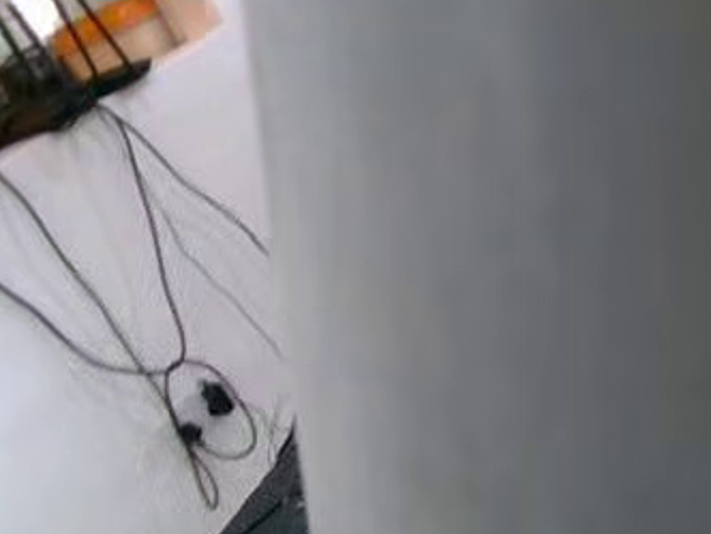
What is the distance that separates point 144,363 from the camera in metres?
1.304

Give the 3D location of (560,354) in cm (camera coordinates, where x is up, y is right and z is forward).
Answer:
(-0.5, 1.2, 4.9)

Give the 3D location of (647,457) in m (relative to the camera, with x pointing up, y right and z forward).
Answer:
(-0.011, 0.017, 0.049)

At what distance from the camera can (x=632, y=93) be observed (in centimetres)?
4.5

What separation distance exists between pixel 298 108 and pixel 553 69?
0.61 inches

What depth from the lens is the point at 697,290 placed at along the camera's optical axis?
0.046 meters

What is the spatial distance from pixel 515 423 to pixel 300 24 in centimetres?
2.6

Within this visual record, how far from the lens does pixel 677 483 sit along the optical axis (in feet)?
0.161

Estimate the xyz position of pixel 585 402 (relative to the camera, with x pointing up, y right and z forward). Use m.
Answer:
(-0.008, 0.013, 0.049)

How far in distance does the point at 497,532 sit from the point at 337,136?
2.6 cm

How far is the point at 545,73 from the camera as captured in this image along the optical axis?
0.047 m

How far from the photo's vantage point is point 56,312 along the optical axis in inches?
46.59

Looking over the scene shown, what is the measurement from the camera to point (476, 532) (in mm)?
53

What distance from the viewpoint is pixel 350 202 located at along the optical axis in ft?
0.169

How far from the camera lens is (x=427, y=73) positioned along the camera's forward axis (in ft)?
0.159
